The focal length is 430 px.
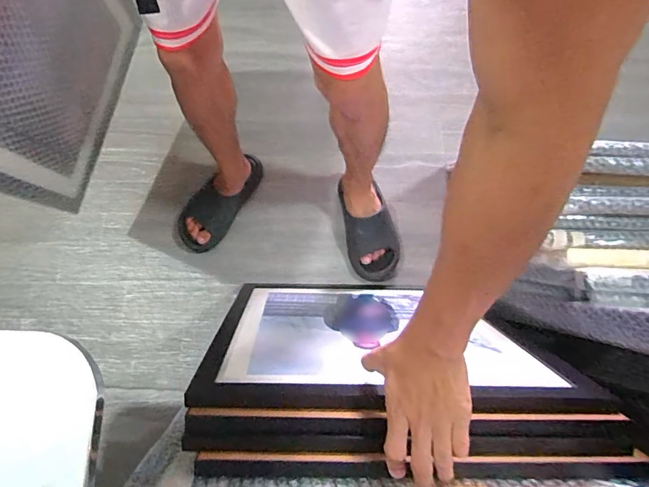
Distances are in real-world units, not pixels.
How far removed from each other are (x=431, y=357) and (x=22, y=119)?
0.613 meters

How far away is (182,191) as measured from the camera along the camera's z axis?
96.8 cm

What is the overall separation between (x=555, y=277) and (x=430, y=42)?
74.9cm

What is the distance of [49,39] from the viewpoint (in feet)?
1.907

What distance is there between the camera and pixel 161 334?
0.897m

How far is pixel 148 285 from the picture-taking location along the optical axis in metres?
0.928

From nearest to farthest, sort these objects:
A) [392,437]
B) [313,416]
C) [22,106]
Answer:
[392,437]
[313,416]
[22,106]

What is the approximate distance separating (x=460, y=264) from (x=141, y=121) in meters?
0.945

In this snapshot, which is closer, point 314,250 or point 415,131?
point 314,250

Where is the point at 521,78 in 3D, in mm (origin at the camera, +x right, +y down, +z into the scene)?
(86, -72, 196)

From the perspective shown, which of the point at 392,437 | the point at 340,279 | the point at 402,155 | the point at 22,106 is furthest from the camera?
the point at 402,155

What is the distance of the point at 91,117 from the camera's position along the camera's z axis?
0.755m

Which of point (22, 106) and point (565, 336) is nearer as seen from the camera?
point (22, 106)

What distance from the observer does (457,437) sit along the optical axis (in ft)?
1.323

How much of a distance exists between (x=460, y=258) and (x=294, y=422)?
26.6cm

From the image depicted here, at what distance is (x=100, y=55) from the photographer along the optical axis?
2.388 ft

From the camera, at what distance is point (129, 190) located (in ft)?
3.234

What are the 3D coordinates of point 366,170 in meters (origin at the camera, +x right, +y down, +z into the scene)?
(0.080, -0.141, 0.844)

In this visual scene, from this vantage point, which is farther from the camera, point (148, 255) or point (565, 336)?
point (148, 255)

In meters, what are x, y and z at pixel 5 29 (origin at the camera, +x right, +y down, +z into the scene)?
(-0.387, -0.259, 0.497)

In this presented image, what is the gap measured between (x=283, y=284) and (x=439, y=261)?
611 millimetres

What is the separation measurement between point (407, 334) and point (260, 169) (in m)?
0.691

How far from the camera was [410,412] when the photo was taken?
16.07 inches
